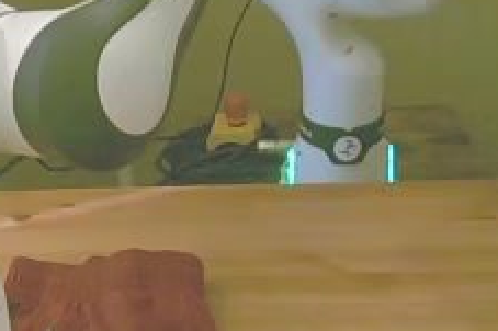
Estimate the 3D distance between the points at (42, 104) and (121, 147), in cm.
5.4
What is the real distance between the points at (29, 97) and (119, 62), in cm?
5.8
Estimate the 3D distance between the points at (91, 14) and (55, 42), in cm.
2.7
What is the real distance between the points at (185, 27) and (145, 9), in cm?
4.2
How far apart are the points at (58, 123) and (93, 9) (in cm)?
7.2
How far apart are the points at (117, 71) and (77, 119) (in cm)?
3.6
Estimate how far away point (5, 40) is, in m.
0.532
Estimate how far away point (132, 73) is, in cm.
50.8
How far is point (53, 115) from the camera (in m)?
0.500
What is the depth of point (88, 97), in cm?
49.6
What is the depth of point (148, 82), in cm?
51.8
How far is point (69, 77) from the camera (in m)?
0.494
